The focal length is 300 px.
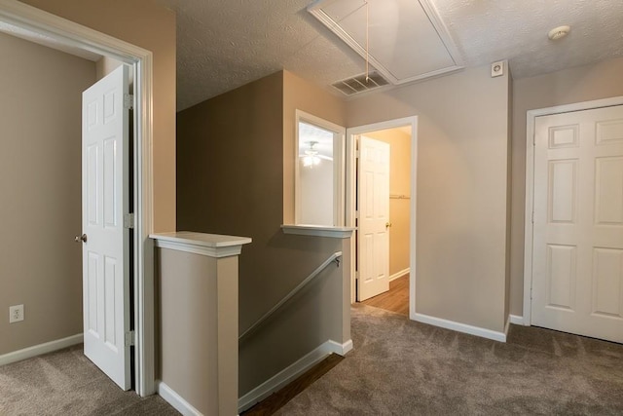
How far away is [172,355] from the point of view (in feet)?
5.56

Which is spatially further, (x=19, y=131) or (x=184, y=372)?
(x=19, y=131)

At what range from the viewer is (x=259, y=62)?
2623mm

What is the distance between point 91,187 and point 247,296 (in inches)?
70.1

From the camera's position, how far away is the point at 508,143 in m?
2.62

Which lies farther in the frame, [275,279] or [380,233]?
[380,233]

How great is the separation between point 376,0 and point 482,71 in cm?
138

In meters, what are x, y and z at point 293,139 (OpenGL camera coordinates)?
(-0.18, 0.66, -2.89)

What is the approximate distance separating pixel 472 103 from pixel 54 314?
3917 mm

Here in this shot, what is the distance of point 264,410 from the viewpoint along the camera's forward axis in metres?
1.74

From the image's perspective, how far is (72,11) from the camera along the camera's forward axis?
150 centimetres

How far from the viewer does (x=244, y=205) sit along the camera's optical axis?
3.18 m

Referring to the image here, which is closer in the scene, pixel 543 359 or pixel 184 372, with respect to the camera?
pixel 184 372

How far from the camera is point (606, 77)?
253cm

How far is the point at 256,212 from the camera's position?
3061mm

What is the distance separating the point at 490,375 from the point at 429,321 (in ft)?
2.93

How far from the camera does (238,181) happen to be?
3252 millimetres

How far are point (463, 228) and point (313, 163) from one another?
3.02m

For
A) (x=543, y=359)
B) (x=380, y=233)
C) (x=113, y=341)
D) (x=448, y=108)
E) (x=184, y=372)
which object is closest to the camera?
(x=184, y=372)

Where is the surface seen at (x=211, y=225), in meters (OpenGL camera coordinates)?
(-1.21, -0.21, -3.61)

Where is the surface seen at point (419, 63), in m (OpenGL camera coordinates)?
(0.94, 1.26, -2.60)

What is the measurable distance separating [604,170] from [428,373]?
230 cm

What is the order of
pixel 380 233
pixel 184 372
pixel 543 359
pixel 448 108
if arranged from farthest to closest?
pixel 380 233, pixel 448 108, pixel 543 359, pixel 184 372
